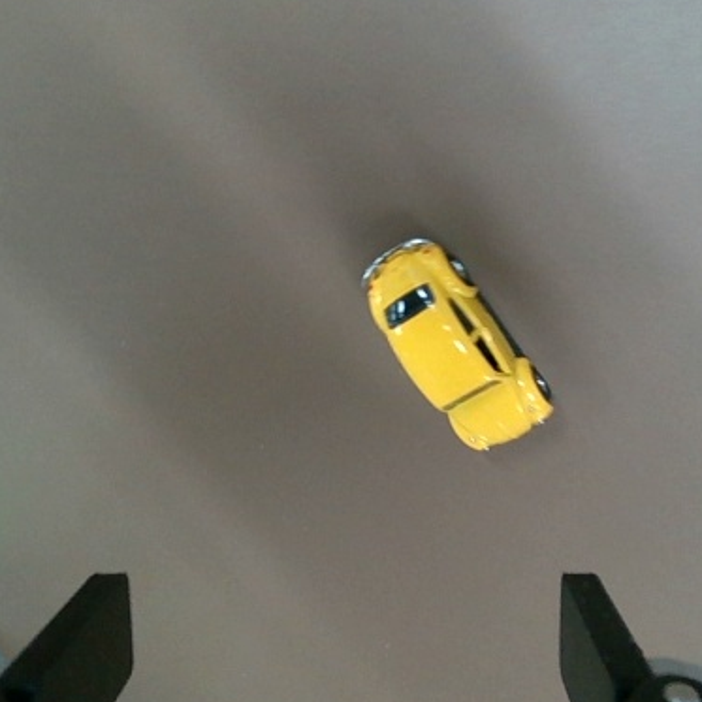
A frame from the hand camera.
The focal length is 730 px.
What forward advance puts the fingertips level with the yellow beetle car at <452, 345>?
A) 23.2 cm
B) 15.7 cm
B

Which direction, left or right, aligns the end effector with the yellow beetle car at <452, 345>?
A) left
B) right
B

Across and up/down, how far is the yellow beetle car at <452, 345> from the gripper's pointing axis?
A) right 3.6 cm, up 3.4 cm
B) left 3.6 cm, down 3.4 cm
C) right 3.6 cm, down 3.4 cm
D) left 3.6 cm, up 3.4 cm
A

